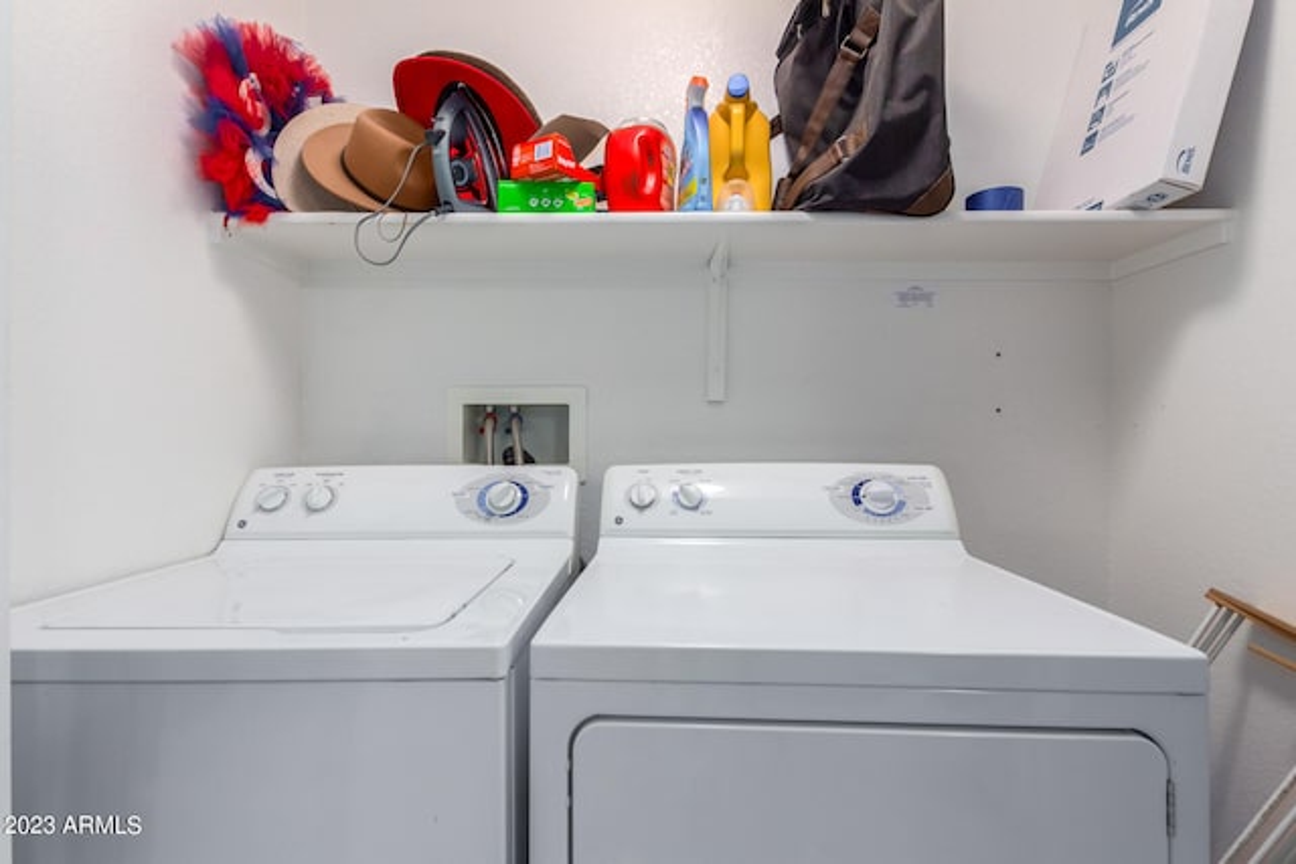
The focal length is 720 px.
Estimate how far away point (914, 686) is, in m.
0.743
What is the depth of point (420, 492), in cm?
127.1
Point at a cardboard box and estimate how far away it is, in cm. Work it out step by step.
Pixel: (545, 197)
Edges: (497, 195), (594, 197)
Apparent size = √((594 - 497)² + (197 - 195)²) = 97 px
Actual size ≈ 16.3 cm
Depth = focal length × actual size / apparent size = 720 × 16.3 / 97 = 121.0 cm
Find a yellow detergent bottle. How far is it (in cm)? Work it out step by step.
Pixel: (740, 150)
Edges: (736, 75), (744, 209)
Apparent size = √((744 - 736)² + (209 - 75)²) = 134 px
Actual size ≈ 23.2 cm
Depth = focal length × actual size / apparent size = 720 × 23.2 / 134 = 124.7 cm
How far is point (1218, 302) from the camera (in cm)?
116.5
